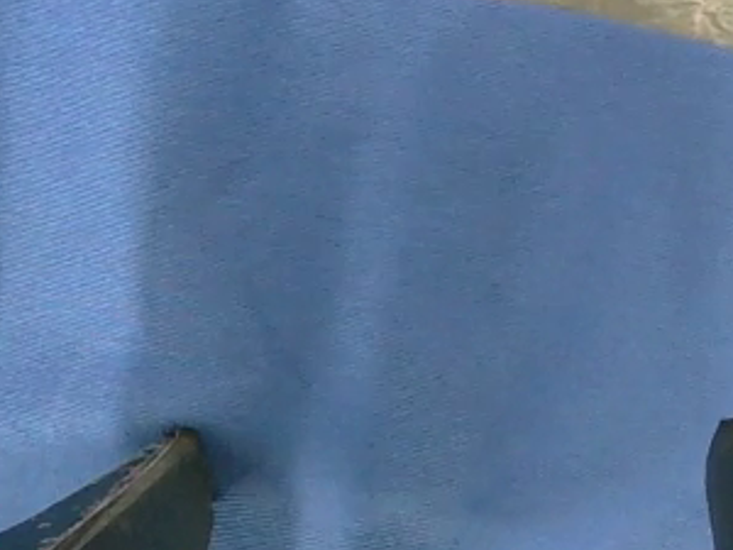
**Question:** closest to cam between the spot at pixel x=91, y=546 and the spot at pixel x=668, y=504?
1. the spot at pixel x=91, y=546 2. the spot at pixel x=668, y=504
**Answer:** 1. the spot at pixel x=91, y=546

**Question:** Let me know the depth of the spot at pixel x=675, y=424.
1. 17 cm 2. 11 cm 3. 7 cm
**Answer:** 1. 17 cm

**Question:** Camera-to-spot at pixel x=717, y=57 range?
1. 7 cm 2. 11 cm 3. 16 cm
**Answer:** 3. 16 cm

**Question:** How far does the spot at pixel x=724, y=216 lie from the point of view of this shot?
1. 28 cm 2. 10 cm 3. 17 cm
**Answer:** 3. 17 cm

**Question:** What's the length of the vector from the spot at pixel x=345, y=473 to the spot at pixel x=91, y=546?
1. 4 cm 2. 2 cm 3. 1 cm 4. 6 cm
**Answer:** 4. 6 cm

